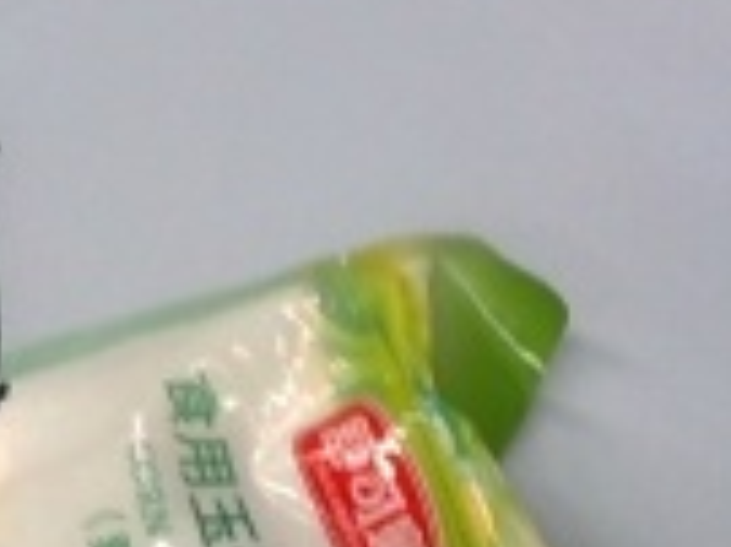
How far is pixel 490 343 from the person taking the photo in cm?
24.5

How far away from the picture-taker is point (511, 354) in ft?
0.810

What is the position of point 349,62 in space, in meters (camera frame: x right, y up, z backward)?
(-0.005, 0.064, -0.354)

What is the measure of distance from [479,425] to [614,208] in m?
0.088

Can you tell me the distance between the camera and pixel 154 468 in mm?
218

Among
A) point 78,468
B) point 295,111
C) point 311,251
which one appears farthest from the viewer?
point 295,111

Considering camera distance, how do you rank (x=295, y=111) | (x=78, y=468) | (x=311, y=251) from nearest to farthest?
(x=78, y=468)
(x=311, y=251)
(x=295, y=111)

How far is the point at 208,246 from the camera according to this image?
0.306 m

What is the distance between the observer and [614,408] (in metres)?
0.267

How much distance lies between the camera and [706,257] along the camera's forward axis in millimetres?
295

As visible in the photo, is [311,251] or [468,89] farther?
[468,89]

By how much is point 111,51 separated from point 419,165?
11.1 centimetres

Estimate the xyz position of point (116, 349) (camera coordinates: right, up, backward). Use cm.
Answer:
(-5.0, -1.5, -23.9)

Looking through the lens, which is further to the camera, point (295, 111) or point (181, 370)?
point (295, 111)

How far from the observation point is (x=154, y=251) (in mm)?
306

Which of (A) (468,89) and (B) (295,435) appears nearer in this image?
(B) (295,435)

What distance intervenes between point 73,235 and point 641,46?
17.6 cm

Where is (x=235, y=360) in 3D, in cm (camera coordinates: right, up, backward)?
(-2.6, -1.7, -23.5)

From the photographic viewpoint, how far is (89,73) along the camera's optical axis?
1.168 ft

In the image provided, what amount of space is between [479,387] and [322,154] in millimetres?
106

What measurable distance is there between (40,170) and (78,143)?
0.014 meters

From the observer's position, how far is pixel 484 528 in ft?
0.690
